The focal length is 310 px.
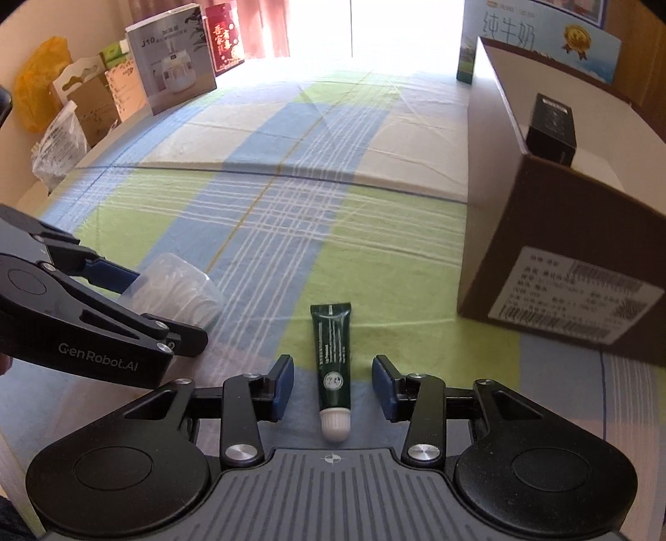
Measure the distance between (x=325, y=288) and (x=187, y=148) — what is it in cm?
28.3

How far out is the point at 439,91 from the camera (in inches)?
15.88

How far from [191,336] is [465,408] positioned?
144 mm

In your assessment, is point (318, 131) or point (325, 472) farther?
point (318, 131)

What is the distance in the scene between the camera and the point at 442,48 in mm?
1140

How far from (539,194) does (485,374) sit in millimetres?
107

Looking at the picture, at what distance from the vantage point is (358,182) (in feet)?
0.879

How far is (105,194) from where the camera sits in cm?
30.2

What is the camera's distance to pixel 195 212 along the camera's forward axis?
0.260 meters

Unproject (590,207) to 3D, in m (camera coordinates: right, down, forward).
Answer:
(0.105, -0.033, 0.091)

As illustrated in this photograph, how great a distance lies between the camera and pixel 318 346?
0.517 feet

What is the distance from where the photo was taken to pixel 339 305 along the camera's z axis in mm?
182

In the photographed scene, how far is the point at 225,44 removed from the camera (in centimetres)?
48.2

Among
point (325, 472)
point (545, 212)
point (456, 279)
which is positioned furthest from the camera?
point (456, 279)

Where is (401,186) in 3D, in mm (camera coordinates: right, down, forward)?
(62, -91, 262)

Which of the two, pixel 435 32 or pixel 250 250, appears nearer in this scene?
pixel 250 250

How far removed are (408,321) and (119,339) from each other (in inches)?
6.10

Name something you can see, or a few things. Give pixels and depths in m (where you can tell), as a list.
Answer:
- dark green tube (331, 345): 0.157 m
- milk carton box (541, 37)
- open brown cardboard box (541, 249): 0.118 m
- red box (222, 37): 0.462 m
- humidifier box (175, 70): 0.391 m
- small black box (551, 124): 0.186 m
